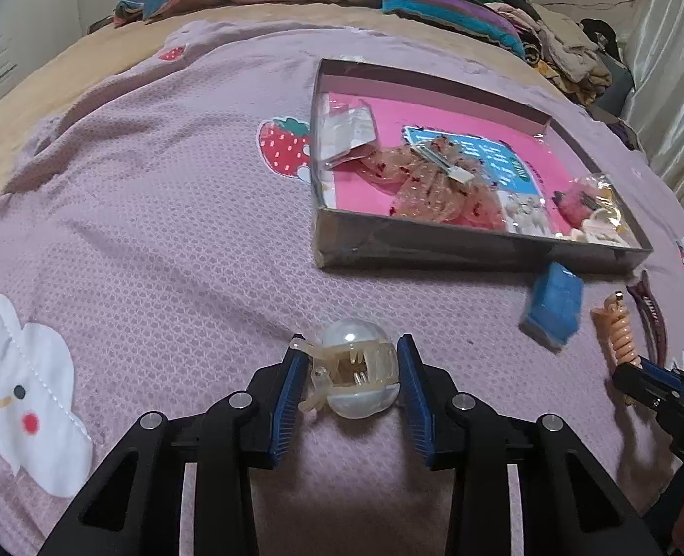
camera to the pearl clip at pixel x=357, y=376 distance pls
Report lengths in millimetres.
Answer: 98 millimetres
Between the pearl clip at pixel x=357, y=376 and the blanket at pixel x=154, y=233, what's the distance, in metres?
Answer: 0.135 metres
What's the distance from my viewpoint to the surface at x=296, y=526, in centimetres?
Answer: 8.8 centimetres
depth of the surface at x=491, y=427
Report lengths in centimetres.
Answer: 6.5 centimetres
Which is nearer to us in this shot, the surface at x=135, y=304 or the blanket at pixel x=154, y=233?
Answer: the surface at x=135, y=304
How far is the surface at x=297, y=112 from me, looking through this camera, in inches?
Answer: 9.1 inches
